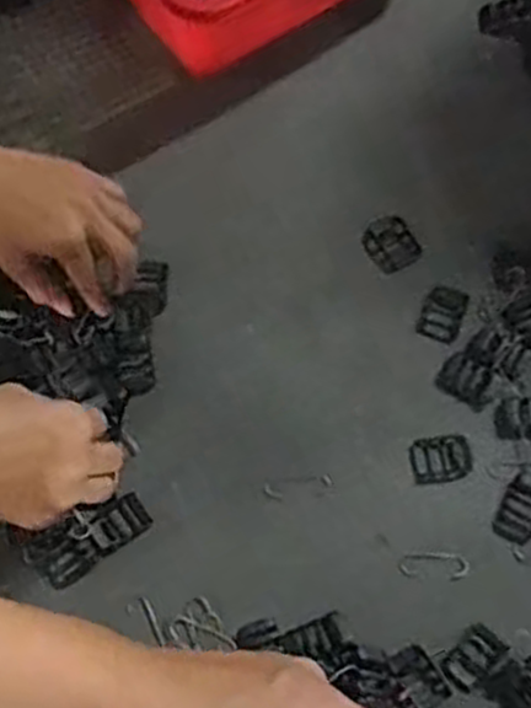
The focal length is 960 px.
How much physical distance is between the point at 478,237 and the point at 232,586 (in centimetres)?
30.2

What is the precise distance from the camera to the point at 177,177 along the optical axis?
0.694 metres

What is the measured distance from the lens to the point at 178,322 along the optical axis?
26.08 inches

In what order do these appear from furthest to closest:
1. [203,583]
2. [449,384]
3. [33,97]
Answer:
1. [33,97]
2. [449,384]
3. [203,583]

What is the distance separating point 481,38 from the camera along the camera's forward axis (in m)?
0.759

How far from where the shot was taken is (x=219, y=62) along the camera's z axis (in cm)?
72.0

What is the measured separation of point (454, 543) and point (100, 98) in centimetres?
40.9

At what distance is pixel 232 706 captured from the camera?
345mm

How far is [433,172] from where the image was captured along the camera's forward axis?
2.347 feet

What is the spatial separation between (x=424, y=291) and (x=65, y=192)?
255 millimetres

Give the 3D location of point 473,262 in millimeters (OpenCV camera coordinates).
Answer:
(146, -64, 689)

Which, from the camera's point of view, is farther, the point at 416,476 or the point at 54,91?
the point at 54,91

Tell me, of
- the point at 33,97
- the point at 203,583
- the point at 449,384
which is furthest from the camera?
the point at 33,97

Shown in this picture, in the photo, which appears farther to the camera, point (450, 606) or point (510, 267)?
point (510, 267)

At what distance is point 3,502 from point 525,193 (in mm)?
434

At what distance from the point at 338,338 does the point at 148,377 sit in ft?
0.438

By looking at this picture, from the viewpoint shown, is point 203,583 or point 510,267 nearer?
point 203,583

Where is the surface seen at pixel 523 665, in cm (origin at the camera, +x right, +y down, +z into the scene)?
(15.7, 19.0, 59.1)

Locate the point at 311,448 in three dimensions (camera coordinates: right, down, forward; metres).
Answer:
(0.030, 0.062, 0.640)

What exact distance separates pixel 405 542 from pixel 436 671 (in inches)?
3.17

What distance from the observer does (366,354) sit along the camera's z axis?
26.17 inches

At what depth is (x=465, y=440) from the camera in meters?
0.642

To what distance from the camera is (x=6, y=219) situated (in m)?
0.578
